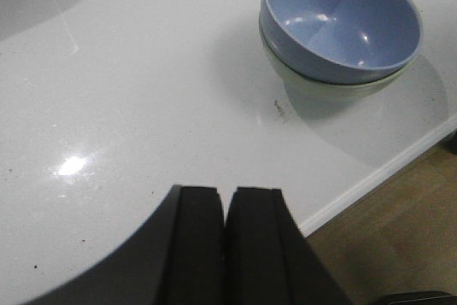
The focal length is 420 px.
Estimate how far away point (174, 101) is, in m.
0.380
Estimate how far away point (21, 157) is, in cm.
35.7
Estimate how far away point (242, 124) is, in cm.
36.6
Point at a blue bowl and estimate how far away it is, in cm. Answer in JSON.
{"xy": [337, 22], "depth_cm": 39.1}
